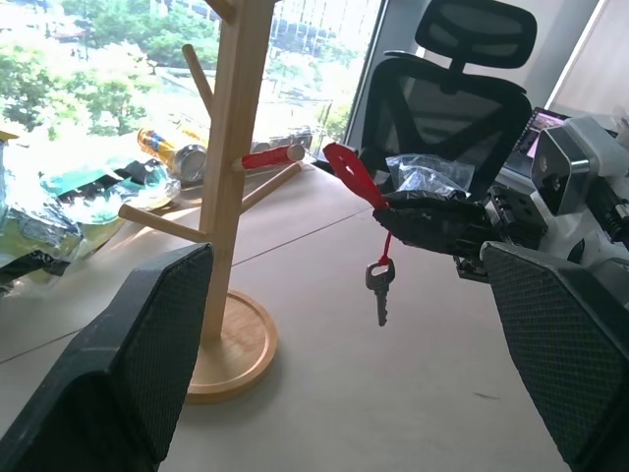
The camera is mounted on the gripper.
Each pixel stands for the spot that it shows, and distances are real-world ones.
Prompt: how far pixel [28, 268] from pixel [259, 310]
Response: ~206mm

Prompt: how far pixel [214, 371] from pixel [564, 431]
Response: ~275mm

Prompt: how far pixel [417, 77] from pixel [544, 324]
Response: ~1187mm

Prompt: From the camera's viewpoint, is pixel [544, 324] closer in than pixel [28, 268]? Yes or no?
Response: Yes

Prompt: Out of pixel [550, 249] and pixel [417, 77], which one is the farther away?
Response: Pixel [417, 77]

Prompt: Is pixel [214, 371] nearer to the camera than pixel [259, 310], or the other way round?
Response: Pixel [214, 371]

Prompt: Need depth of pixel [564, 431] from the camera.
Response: ~70mm

